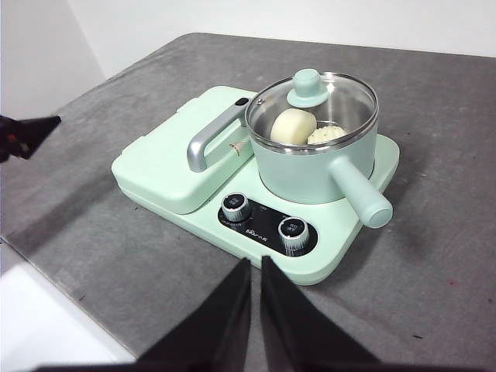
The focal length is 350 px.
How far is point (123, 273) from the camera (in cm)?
47.1
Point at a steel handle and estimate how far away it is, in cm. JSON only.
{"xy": [209, 139], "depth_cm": 45.0}
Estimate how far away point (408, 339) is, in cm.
34.6
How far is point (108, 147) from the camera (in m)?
0.709
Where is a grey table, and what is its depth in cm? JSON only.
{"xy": [434, 294], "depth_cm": 37.2}
